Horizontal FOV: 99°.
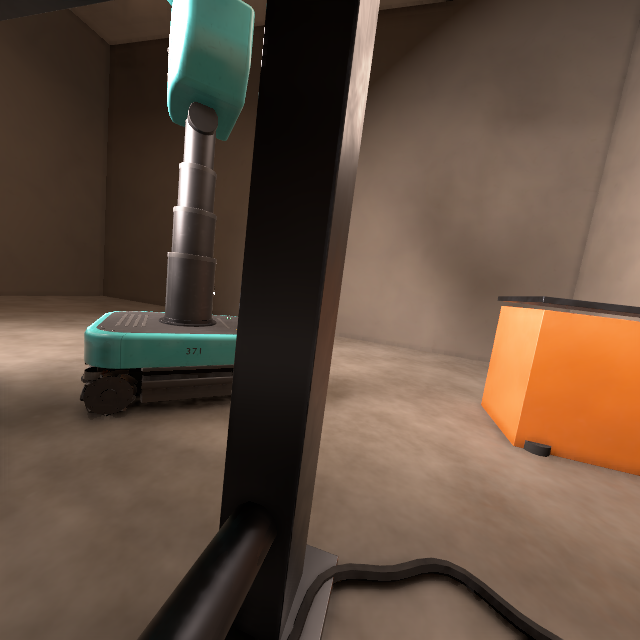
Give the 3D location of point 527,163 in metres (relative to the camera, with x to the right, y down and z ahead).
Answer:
(1.547, -1.167, 2.033)

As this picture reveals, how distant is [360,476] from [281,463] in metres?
0.442

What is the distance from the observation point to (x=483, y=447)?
0.857 metres

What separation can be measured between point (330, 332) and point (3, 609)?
0.520m

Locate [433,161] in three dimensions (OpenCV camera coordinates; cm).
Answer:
(91.5, -127.8, 219.8)

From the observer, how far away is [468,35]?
2064 millimetres

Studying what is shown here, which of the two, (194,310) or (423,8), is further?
(423,8)

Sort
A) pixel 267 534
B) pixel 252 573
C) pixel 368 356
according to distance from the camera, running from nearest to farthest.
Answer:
pixel 252 573 < pixel 267 534 < pixel 368 356

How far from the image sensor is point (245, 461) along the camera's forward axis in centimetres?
30.4

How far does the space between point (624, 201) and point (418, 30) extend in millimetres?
1959

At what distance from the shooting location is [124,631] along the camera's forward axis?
1.066 feet

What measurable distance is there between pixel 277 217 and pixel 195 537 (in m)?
0.521

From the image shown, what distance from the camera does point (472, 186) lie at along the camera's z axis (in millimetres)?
2140

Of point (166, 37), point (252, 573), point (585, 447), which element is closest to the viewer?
point (252, 573)

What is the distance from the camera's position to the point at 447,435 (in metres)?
0.905

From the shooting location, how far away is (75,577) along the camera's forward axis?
0.373 metres

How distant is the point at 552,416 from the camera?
853mm

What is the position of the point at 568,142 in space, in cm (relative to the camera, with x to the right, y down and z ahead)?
(178.5, -127.5, 195.8)

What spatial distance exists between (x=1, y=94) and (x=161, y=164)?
1154 millimetres

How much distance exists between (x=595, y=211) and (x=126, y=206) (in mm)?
4296

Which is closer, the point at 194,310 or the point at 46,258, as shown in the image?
the point at 194,310

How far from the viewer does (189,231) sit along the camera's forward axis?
3.040 feet

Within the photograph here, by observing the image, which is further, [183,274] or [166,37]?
[166,37]
